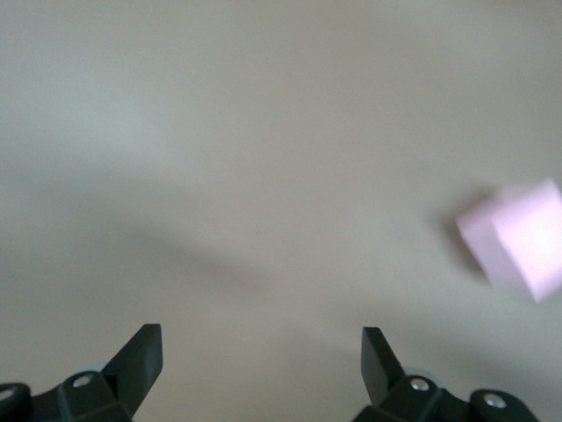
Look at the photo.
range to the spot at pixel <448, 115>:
33.7 cm
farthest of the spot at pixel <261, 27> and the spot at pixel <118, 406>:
the spot at pixel <261, 27>
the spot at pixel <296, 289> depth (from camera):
33.2 cm
